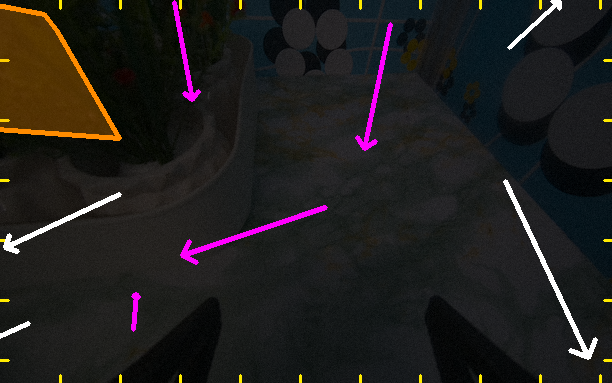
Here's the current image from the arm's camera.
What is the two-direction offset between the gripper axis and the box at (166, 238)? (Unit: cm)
Left: 8.9 cm / up: 0.7 cm
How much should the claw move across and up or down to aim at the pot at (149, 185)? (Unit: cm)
Left: 8.9 cm / up: 3.9 cm
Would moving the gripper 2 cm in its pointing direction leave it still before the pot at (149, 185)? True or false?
True
